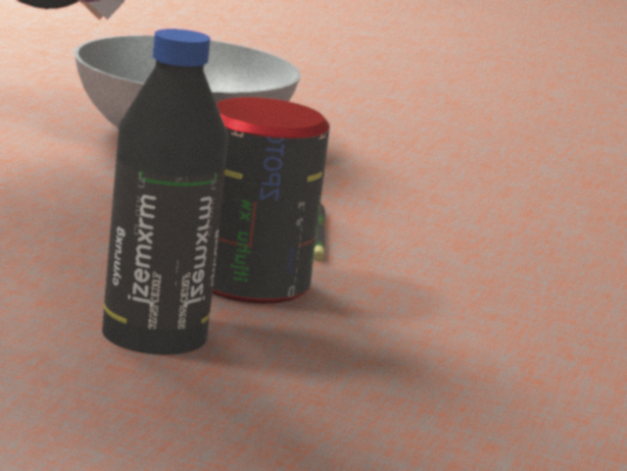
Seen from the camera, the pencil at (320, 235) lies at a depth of 1148 millimetres.
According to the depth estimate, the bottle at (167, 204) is 919 millimetres from the camera.
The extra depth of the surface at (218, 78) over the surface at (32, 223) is 287 millimetres.
